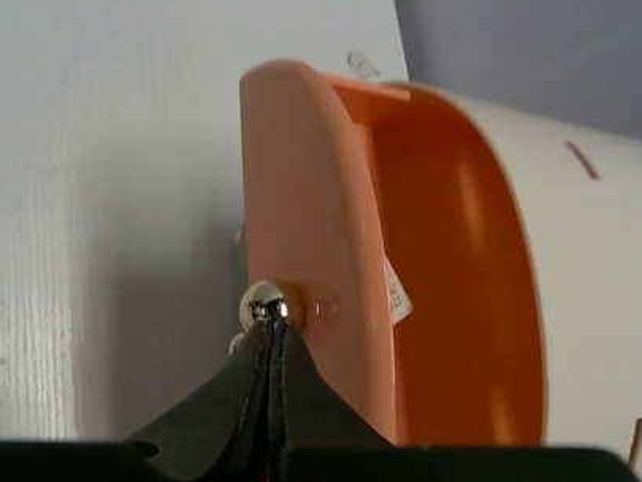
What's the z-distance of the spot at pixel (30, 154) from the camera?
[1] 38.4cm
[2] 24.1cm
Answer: 1
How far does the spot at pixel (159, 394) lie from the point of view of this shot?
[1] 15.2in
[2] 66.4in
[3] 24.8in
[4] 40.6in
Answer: 1
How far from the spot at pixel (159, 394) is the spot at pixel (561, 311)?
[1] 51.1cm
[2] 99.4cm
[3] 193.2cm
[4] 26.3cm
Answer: 4
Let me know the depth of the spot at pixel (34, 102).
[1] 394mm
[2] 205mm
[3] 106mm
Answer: 1
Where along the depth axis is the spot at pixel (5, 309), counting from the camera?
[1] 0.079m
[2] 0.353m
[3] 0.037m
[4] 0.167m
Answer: 2
